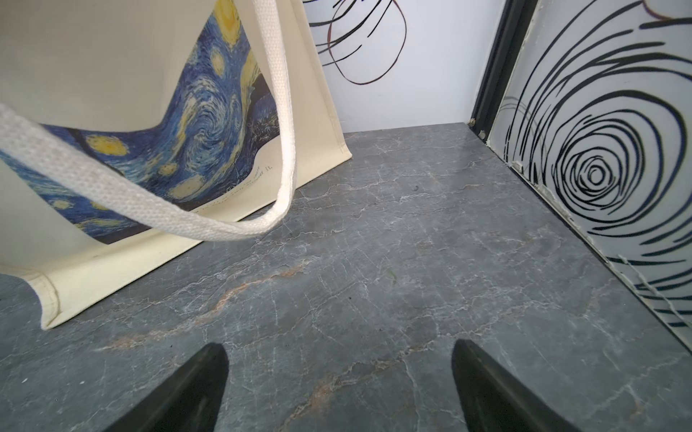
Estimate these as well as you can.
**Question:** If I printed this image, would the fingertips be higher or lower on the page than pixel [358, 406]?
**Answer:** In the image, the fingertips appear higher than pixel [358, 406].

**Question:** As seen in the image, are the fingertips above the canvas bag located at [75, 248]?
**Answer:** No.

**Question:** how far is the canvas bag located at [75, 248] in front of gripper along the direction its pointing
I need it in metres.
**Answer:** Close to 0.114 metres.

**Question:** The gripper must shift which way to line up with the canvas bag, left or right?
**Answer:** That's left.

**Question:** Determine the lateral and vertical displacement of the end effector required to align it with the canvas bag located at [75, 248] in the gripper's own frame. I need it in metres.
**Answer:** Move the gripper 0.234 metres to the left and 0.032 metres down.

